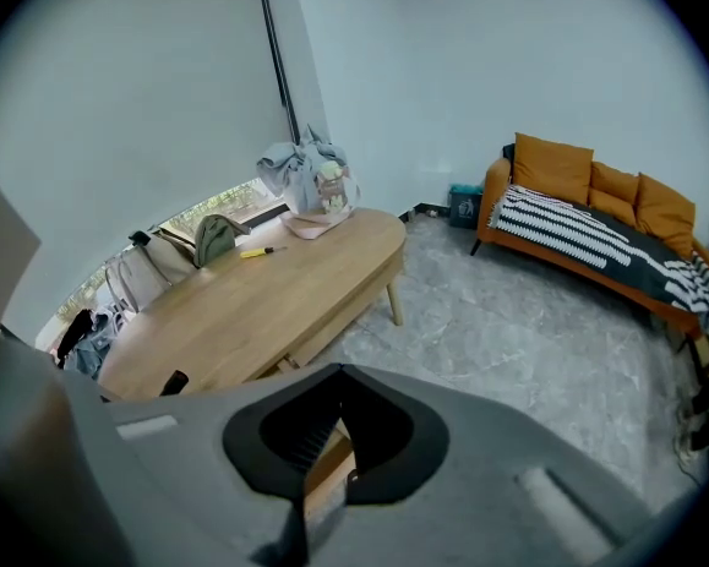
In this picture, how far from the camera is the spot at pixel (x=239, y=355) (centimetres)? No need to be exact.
26 cm
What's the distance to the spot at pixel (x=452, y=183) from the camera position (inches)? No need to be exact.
52 in
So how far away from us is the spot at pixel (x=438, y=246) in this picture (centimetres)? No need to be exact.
118 cm
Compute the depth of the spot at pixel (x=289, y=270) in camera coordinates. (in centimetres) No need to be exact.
42 cm
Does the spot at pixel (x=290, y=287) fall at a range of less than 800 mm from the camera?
Yes
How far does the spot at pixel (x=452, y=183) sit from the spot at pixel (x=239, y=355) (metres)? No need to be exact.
1.72 m
